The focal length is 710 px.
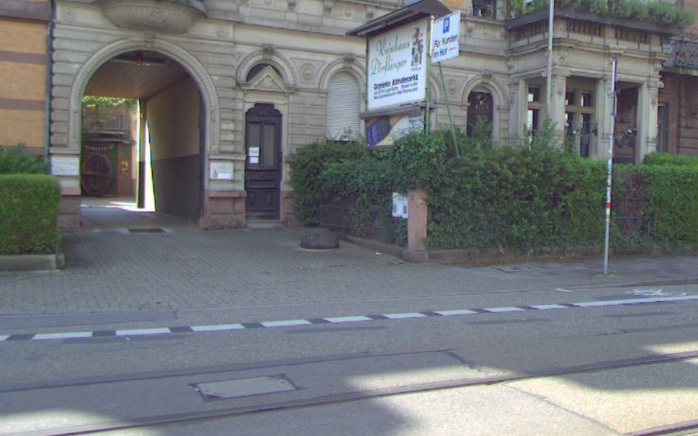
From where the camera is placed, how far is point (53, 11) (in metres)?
15.6

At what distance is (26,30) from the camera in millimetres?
15524

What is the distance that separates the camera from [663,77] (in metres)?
22.8

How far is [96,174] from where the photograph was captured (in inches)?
1659

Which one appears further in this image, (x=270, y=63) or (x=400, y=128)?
(x=270, y=63)

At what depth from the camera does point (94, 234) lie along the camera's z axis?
14.7m

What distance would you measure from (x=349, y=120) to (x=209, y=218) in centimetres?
462

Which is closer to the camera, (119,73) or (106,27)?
(106,27)

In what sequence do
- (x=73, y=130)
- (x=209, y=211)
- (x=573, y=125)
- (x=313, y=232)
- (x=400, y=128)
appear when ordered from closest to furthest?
(x=400, y=128) → (x=313, y=232) → (x=73, y=130) → (x=209, y=211) → (x=573, y=125)

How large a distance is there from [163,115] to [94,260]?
1344 cm

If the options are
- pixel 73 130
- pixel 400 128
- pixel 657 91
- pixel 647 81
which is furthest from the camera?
pixel 657 91

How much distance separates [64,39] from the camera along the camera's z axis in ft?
51.4

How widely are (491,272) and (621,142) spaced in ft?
43.1

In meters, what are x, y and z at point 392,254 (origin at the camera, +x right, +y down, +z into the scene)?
(0.80, 0.64, 12.90)

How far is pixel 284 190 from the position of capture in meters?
18.0

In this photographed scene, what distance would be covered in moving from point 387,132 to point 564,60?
28.1 feet

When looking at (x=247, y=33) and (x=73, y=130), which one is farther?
(x=247, y=33)

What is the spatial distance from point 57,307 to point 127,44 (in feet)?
32.0

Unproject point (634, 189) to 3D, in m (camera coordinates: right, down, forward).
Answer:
(6.23, -0.60, 15.17)

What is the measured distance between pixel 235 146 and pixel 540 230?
25.2ft

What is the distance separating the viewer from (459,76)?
20.1 metres

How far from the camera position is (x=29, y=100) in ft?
51.4

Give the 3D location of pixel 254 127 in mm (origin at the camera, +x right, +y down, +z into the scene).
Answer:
(-2376, -2217, 18038)
